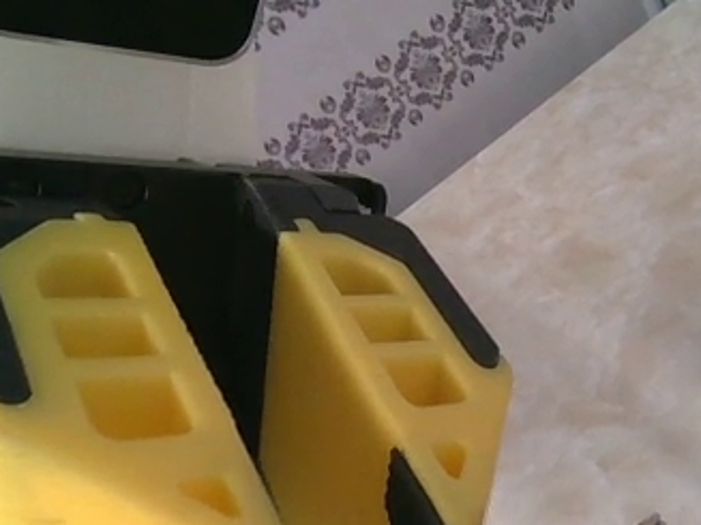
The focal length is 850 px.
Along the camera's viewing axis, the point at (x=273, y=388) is 5.3 inches out.
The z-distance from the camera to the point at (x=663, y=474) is 15.2 inches.
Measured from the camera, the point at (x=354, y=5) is 28.8 inches away.
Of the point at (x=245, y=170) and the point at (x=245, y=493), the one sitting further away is the point at (x=245, y=170).
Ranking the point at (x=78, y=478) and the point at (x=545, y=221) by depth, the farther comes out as the point at (x=545, y=221).
